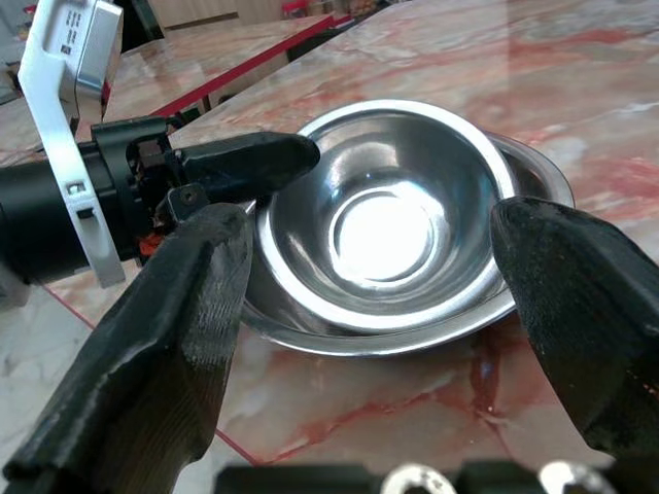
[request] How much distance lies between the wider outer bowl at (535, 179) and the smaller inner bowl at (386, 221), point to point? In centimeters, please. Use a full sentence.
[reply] A straight line from the wider outer bowl at (535, 179) to the smaller inner bowl at (386, 221) would be 7.1cm long.
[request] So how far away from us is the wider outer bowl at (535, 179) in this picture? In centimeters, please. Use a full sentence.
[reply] In camera coordinates, the wider outer bowl at (535, 179) has a depth of 18.8cm.
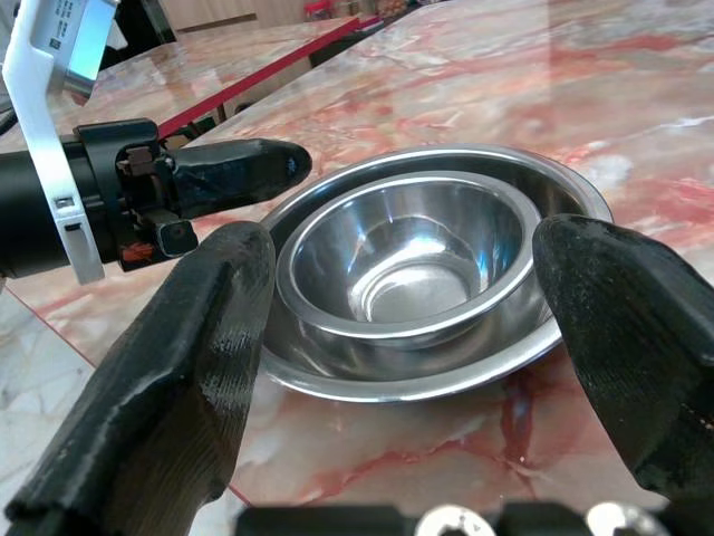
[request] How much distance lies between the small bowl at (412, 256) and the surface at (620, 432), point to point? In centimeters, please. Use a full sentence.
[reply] A straight line from the small bowl at (412, 256) to the surface at (620, 432) would be 15.5cm long.
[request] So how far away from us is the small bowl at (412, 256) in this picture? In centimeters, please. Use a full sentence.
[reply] In camera coordinates, the small bowl at (412, 256) has a depth of 22.6cm.
